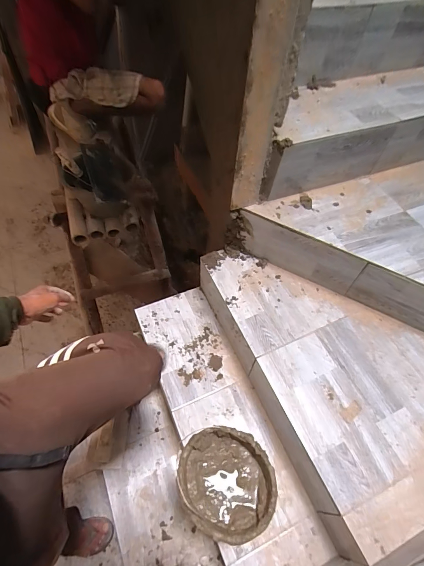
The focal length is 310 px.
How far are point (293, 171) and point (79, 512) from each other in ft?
4.392

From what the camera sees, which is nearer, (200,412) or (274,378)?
(274,378)

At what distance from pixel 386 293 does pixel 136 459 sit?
0.965 meters

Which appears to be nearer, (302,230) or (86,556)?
(302,230)

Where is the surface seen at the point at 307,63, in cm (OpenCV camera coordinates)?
(29.7, -68.2, 96.0)

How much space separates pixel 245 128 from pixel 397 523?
3.154 feet

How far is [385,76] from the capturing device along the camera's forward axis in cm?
105.5

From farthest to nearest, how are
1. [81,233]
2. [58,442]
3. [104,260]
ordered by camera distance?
[104,260] > [81,233] > [58,442]

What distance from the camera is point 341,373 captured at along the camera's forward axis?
34.06 inches

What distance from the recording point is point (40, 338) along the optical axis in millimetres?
2396

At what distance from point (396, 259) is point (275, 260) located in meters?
0.354

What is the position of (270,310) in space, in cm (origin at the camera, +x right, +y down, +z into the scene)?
(18.5, 8.6, 97.1)

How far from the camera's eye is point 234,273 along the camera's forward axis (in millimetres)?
1039

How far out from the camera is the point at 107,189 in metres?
1.165

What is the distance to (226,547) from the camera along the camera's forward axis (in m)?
0.787

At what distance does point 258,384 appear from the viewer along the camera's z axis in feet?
3.300

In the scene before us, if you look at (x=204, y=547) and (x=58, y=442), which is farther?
(x=204, y=547)

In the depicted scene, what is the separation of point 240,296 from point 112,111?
93.5 centimetres

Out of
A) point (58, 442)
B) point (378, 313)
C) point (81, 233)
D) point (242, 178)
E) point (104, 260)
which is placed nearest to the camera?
point (58, 442)

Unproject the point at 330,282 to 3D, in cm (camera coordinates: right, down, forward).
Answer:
(37.4, -0.3, 98.0)

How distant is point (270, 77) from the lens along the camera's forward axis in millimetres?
671

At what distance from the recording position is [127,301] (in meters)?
2.340

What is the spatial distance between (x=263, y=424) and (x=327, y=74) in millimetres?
1134
